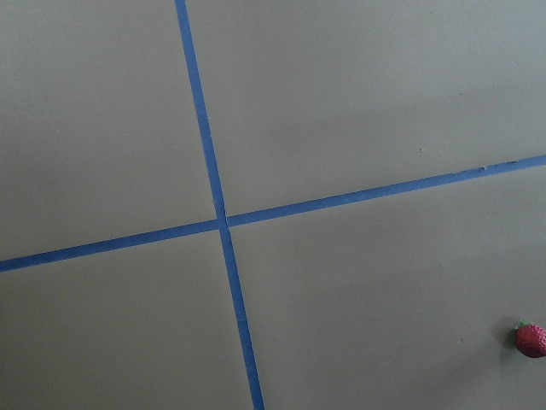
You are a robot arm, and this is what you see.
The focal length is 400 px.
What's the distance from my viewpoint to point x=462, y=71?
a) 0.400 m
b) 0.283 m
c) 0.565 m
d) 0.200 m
a

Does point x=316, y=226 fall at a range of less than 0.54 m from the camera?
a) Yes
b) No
a

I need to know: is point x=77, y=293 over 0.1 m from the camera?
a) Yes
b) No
a

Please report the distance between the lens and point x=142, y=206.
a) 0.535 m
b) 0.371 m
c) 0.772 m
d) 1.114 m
b

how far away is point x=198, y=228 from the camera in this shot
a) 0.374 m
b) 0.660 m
a

